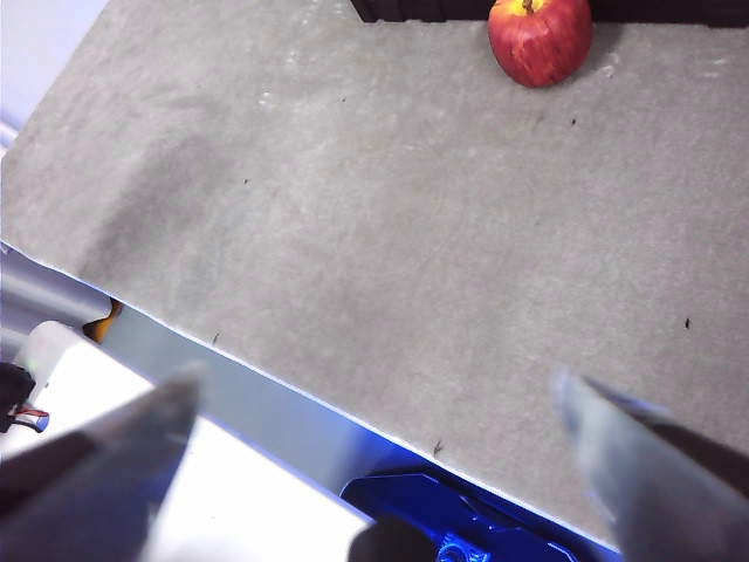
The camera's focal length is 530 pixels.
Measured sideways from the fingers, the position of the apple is 10.4 centimeters to the right.
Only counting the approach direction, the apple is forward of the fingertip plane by 26.8 centimeters.
